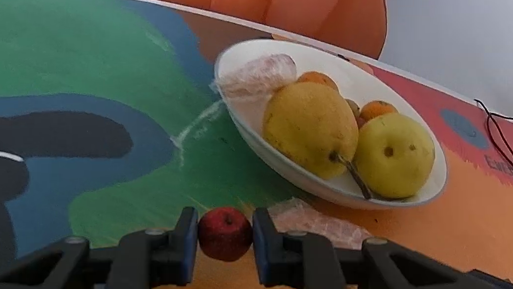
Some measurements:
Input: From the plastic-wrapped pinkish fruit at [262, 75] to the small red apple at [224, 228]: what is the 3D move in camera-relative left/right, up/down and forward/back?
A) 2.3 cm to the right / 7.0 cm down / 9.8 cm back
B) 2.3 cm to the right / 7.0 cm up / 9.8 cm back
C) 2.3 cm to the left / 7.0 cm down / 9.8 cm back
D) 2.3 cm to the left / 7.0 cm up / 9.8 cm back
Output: C
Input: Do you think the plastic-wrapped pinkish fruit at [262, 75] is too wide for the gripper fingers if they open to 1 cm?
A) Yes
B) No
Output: A
